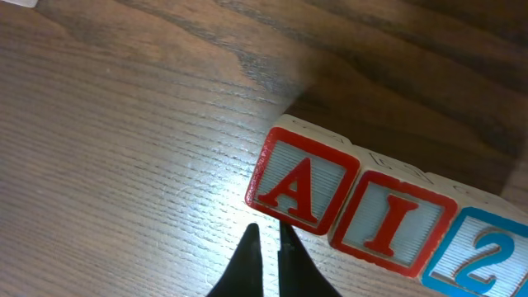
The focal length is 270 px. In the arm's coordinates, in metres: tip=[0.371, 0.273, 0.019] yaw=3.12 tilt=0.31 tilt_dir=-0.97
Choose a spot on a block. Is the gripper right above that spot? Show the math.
Block: at (307, 168)
Where the gripper would land: (272, 213)
Gap right in the image: about 0.015 m
Gap up in the image: about 0.030 m
Image right, in the arm's axes = (cos(yaw), sin(yaw)) = (cos(3.12), sin(3.12)) = (-1.000, 0.022)
Image up, in the arm's axes = (-sin(yaw), cos(yaw)) = (-0.022, -1.000)
Move = gap right * image right + gap up * image up = 0.015 * (-1.000, 0.022) + 0.030 * (-0.022, -1.000) = (-0.016, -0.030) m
New position = tip + move = (0.371, 0.273) + (-0.016, -0.030) = (0.355, 0.243) m
Length of the move = sqrt((-0.016)^2 + (-0.030)^2) = 0.034 m
Lined up (within 0.02 m)? 0.034 >= 0.02, so no
